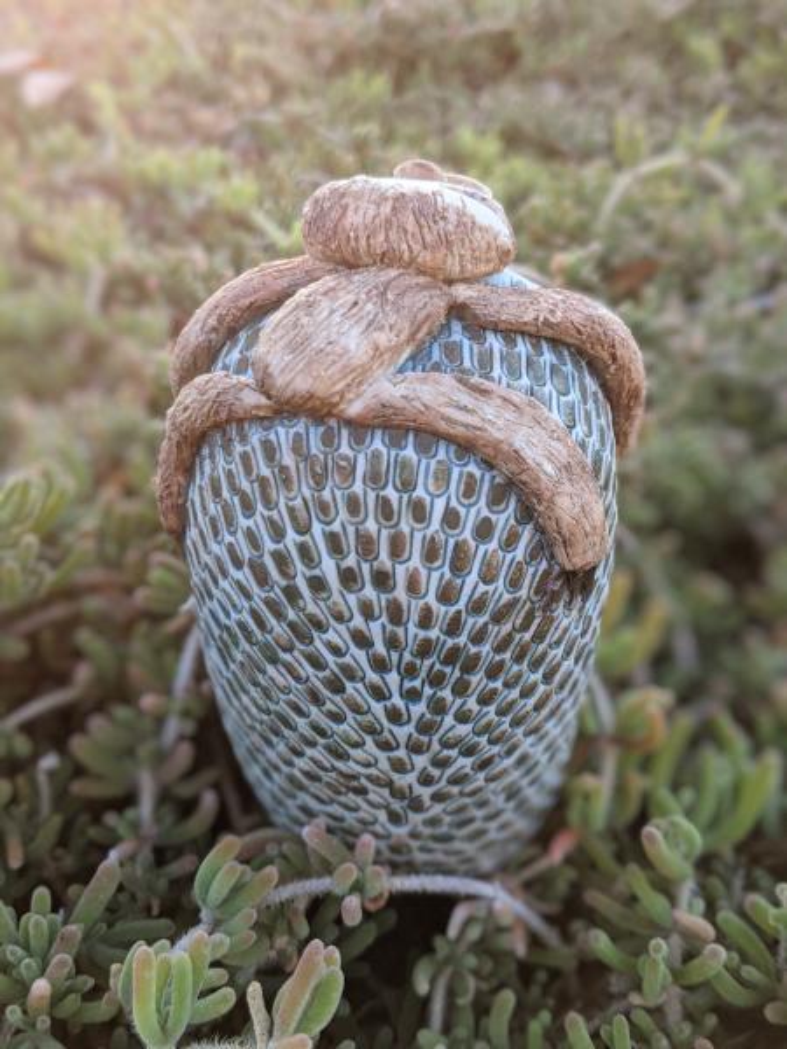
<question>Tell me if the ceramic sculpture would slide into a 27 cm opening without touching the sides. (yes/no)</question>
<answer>Yes</answer>
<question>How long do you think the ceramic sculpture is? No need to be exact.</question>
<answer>17 cm</answer>
